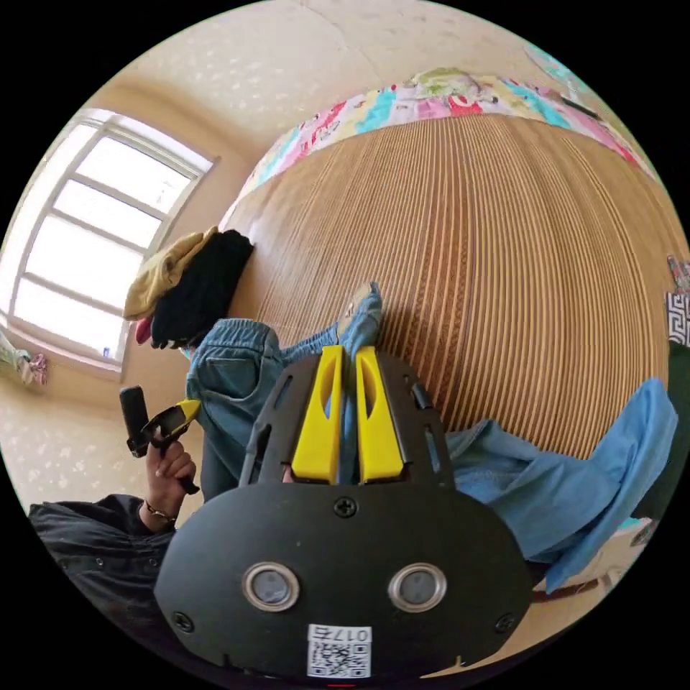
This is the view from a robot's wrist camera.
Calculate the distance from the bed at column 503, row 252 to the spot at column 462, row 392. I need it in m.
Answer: roughly 0.206 metres
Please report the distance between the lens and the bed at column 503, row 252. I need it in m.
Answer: roughly 0.211 metres
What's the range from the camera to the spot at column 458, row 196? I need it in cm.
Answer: roughly 25.6 centimetres
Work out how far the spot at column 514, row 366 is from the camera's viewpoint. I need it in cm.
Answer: roughly 19.0 centimetres
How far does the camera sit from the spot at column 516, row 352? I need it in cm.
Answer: roughly 19.1 centimetres
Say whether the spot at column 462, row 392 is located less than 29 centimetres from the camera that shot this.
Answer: yes
